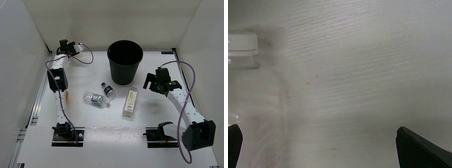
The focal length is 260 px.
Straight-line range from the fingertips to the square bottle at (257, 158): 10.9 cm.
